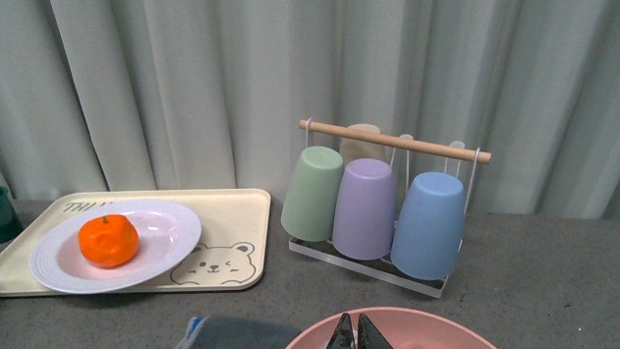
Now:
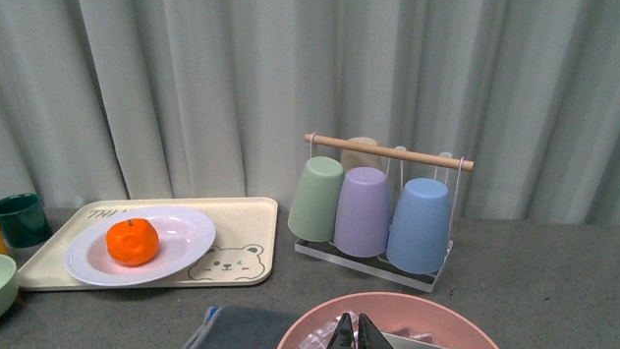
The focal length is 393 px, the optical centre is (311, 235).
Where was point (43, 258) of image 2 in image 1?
[10, 258]
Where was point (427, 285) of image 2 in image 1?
[436, 290]
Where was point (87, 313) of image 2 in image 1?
[56, 322]
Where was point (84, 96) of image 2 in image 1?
[52, 77]
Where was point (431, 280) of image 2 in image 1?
[440, 285]
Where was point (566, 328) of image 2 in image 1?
[591, 341]
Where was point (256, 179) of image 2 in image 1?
[247, 169]
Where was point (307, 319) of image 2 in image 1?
[301, 341]
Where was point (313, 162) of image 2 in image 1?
[309, 153]
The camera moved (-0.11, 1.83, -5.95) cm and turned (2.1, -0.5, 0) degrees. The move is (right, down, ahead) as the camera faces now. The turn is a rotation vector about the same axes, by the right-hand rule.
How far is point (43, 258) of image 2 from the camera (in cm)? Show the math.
Same point in image 1: (10, 258)
Lens distortion: small
With the camera's turn undone = (10, 258) rotated by (-2.1, 0.5, 0) degrees = (15, 272)
Parallax in x = 15 − 43 = -28 px
Pixels from centre = 15 − 311 = -296 px
Depth = (focal length × move right − pixels from centre × move ahead) / parallax = (393 × (-0.11) − (-296) × (-5.95)) / (-28) = (-43.23 − 1761.2) / (-28) = -1804.43 / (-28) = 64.4 cm
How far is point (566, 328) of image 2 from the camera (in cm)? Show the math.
Same point in image 1: (591, 341)
Lens distortion: small
With the camera's turn undone = (591, 341) rotated by (-2.1, 0.5, 0) degrees = (599, 357)
Parallax in x = 599 − 566 = 33 px
Pixels from centre = 599 − 311 = 288 px
Depth = (focal length × move right − pixels from centre × move ahead) / parallax = (393 × (-0.11) − 288 × (-5.95)) / 33 = (-43.23 − (-1713.6)) / 33 = 1670.37 / 33 = 50.6 cm
